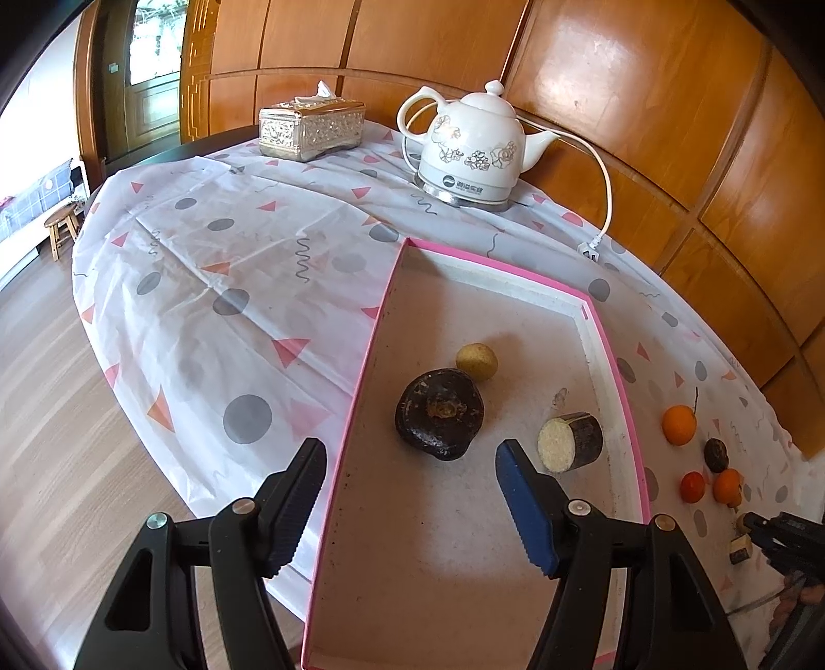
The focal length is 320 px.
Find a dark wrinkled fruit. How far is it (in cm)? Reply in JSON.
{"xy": [439, 413], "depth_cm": 16.3}
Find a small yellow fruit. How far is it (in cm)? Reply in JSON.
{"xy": [477, 359], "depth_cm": 19.7}
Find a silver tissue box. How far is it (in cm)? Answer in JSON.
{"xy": [302, 129], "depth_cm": 37.8}
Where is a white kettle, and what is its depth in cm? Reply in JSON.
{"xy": [477, 150], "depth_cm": 33.9}
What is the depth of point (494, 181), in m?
0.373
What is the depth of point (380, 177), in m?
0.416
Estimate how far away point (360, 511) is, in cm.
14.4
